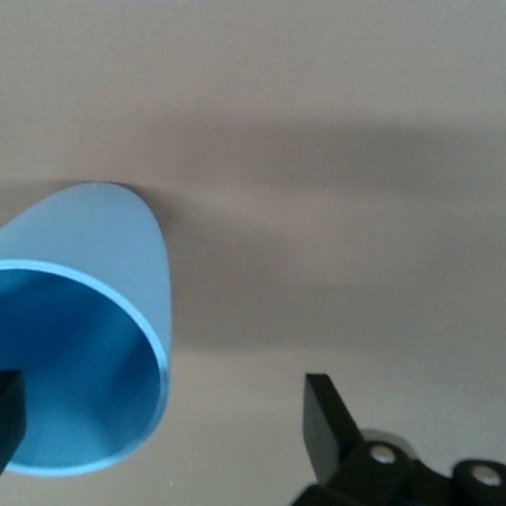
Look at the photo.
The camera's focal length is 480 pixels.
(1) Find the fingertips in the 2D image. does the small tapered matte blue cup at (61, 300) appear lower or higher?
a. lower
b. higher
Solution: b
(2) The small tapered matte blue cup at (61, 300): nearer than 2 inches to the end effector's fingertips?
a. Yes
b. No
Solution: b
